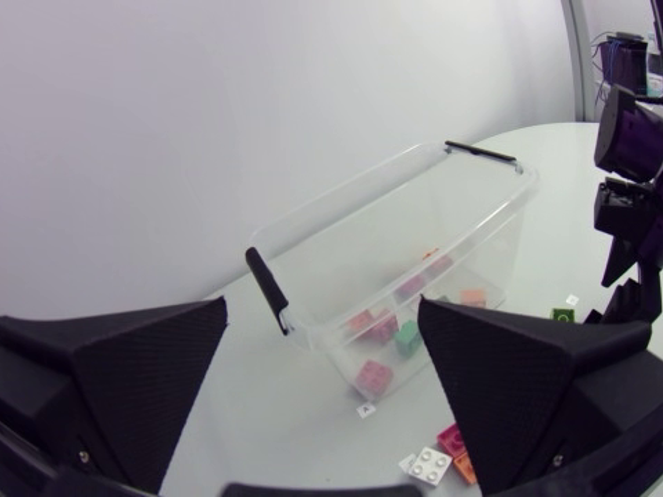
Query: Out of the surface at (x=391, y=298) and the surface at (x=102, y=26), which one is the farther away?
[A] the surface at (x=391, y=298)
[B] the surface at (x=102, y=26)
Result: [B] the surface at (x=102, y=26)
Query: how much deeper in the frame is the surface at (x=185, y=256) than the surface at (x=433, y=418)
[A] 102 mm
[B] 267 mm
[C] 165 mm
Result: [B] 267 mm
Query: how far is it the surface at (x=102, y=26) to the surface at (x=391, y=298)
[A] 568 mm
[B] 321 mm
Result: [A] 568 mm
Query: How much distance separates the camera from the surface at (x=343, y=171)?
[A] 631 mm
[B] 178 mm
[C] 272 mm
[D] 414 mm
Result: [A] 631 mm
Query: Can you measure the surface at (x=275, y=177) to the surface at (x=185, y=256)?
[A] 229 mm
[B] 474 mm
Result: [A] 229 mm
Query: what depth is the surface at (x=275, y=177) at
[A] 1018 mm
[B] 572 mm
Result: [B] 572 mm
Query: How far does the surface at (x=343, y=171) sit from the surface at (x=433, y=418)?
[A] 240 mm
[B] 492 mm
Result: [B] 492 mm
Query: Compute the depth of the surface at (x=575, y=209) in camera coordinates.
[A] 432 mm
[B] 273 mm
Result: [A] 432 mm
